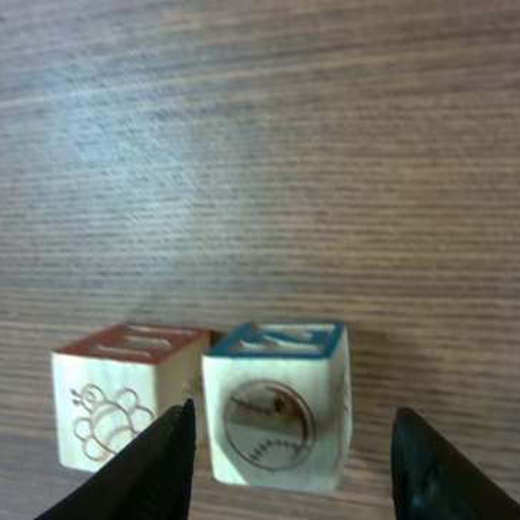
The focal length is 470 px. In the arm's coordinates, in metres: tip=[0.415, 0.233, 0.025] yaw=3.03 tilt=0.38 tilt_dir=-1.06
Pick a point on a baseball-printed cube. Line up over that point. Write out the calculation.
Baseball-printed cube: pixel (276, 367)
Where the gripper would land: (297, 420)
Gap right in the picture ≈ -0.004 m
Gap up in the picture ≈ 0.011 m
Picture right, in the arm's axes = (cos(yaw), sin(yaw)) = (cos(3.03), sin(3.03)) = (-0.994, 0.111)
Picture up, in the arm's axes = (-sin(yaw), cos(yaw)) = (-0.111, -0.994)
Move = gap right × picture right + gap up × picture up = -0.004 × (-0.994, 0.111) + 0.011 × (-0.111, -0.994) = (0.003, -0.011) m
Goal = tip + move = (0.415, 0.233) + (0.003, -0.011) = (0.418, 0.222) m
Length of the move = √(0.003² + (-0.011)²) = 0.011 m
Already lined up (within 0.02 m)? 0.011 < 0.02, so yes
